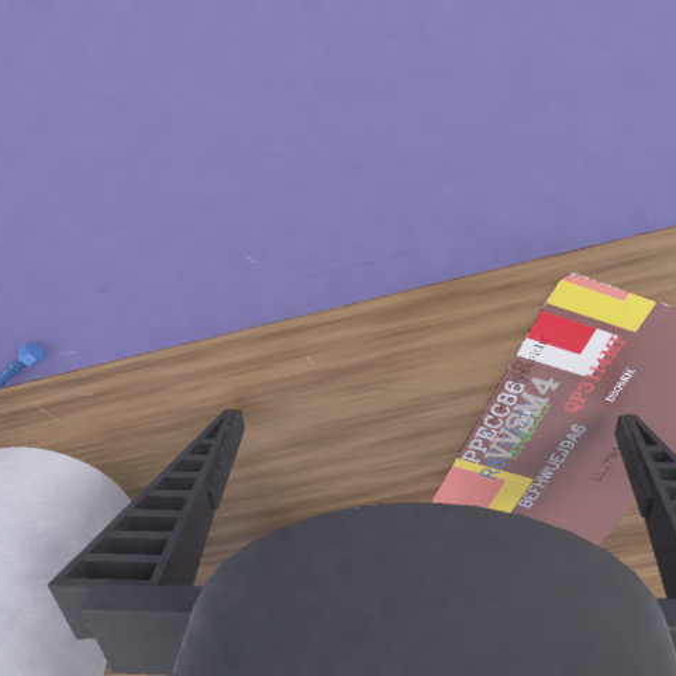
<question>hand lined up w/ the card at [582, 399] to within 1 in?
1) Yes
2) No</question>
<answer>2</answer>
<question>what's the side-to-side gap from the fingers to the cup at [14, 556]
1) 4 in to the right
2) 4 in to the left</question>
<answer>2</answer>
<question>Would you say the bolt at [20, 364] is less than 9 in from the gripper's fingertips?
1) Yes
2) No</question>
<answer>1</answer>
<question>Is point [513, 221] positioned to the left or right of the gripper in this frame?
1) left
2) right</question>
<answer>2</answer>
